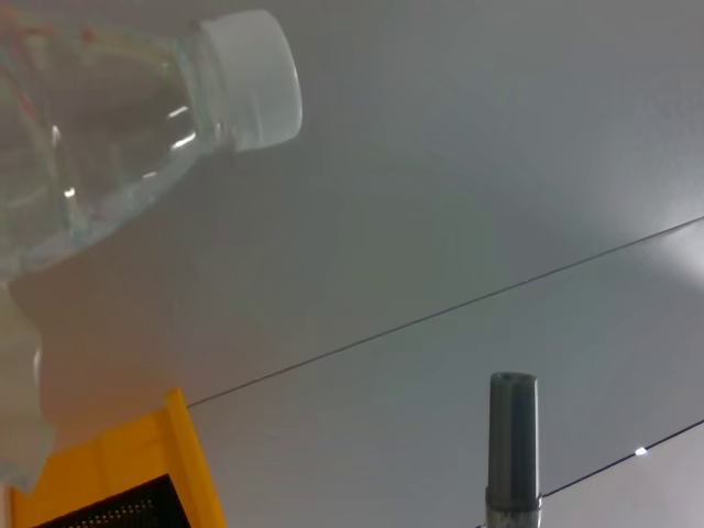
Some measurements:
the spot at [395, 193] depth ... 20.1 in
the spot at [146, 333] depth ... 19.5 in
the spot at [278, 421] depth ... 23.9 in
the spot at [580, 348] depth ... 28.8 in
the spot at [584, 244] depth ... 25.0 in
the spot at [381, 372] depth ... 24.6 in
